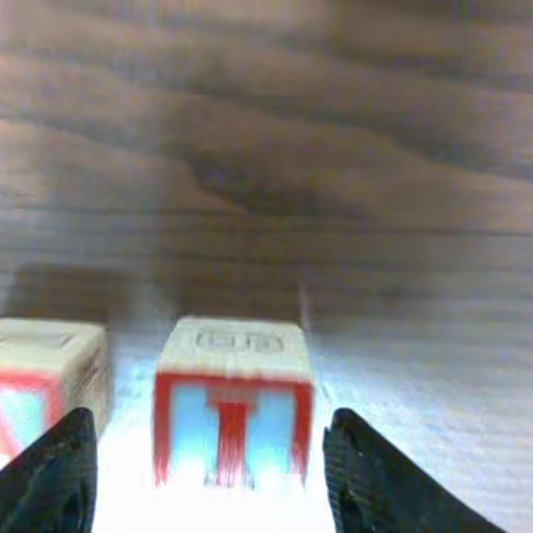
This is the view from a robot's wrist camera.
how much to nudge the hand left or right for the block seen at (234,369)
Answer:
0.6 cm right
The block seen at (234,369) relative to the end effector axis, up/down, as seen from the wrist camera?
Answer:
1.7 cm up
